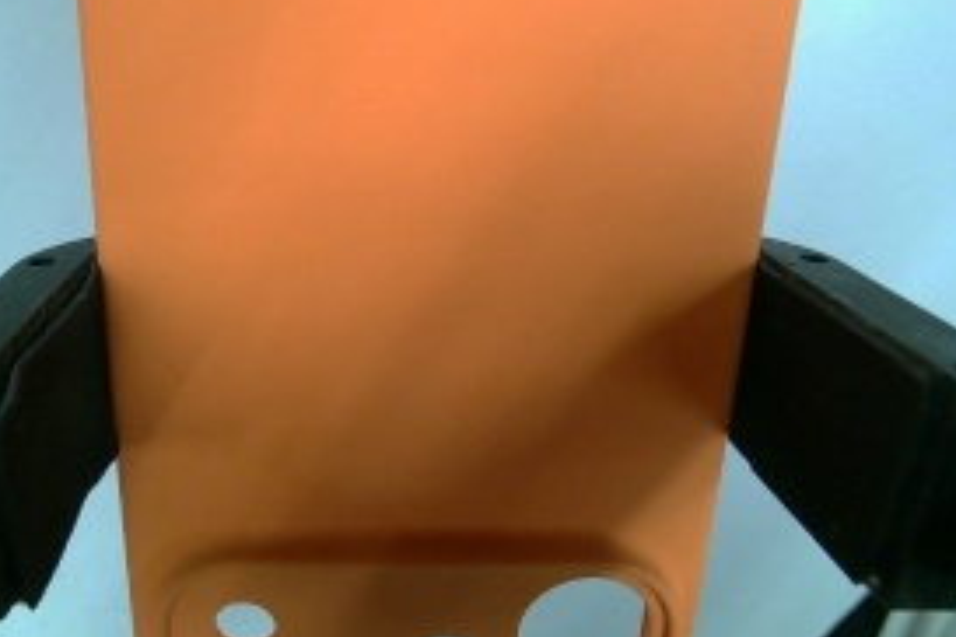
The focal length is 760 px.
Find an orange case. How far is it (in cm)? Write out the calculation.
Position in the image: (435, 57)
Edge pixels: (106, 280), (747, 280)
Span in the image = 747 - 106 = 641 px
Real span: about 6.9 cm
Distance = focal length * real span / span in the image = 760 * 6.9 / 641 = 8.2 cm
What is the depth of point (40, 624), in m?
0.162
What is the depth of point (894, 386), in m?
0.067
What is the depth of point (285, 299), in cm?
8.1
